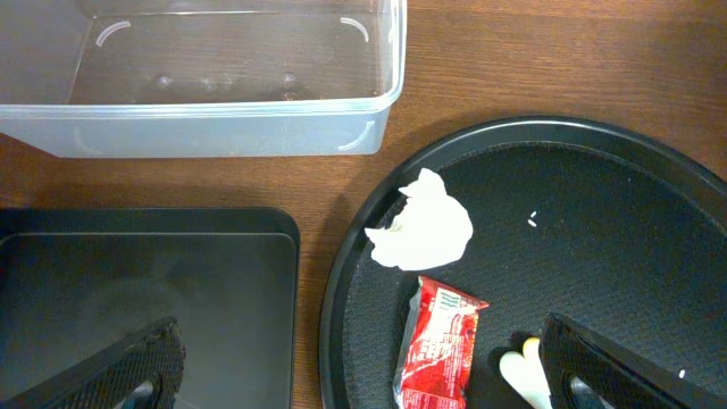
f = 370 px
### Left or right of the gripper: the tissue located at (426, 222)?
Right.

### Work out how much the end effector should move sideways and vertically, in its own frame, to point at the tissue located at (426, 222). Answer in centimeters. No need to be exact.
Right 4 centimeters, down 5 centimeters.

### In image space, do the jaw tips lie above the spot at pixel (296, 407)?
Yes.

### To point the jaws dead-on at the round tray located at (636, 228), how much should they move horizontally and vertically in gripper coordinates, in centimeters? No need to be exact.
Right 22 centimeters, down 8 centimeters.

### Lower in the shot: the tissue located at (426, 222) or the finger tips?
The finger tips.

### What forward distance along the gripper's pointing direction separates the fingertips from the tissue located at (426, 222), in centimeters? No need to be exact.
About 15 centimeters.

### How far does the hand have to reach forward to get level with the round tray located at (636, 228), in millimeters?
About 192 millimeters.

